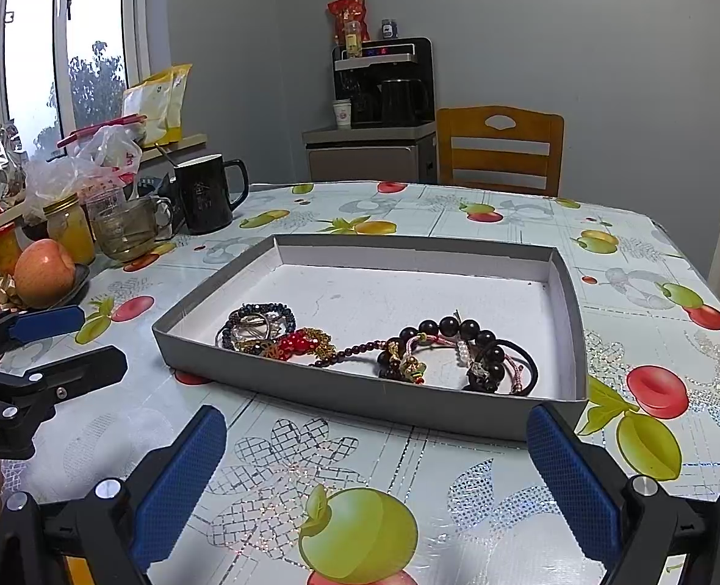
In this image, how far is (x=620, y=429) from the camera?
0.172 metres

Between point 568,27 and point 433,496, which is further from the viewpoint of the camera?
point 568,27

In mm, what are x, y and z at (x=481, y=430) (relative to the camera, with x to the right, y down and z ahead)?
(65, 74, 184)

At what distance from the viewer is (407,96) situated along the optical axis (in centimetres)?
120.0

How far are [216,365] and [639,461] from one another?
26.8 cm

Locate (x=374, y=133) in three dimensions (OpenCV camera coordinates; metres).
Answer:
(0.045, -0.512, 1.133)

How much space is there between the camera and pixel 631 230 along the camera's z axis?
440mm

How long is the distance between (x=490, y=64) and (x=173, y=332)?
137.5 centimetres

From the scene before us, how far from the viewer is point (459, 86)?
1.228 m

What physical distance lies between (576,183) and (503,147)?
0.366 meters

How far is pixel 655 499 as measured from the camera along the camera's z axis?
0.053 meters

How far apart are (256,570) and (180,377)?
0.165 m

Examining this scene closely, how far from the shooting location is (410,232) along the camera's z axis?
470mm

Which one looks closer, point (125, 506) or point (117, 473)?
point (125, 506)

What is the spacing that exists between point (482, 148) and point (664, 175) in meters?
0.753

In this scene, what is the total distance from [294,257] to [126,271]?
271 mm

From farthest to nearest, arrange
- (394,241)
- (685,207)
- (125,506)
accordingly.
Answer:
(685,207) → (394,241) → (125,506)

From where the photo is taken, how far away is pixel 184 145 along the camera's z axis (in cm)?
107.5

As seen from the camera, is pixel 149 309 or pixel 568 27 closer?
pixel 149 309

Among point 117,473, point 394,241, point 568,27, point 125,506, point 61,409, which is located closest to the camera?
point 125,506

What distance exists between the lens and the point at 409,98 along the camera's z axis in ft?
3.950

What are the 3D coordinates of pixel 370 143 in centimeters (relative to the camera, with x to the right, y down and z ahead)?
(3.0, -48.7, 116.3)

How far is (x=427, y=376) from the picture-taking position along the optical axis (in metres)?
0.236
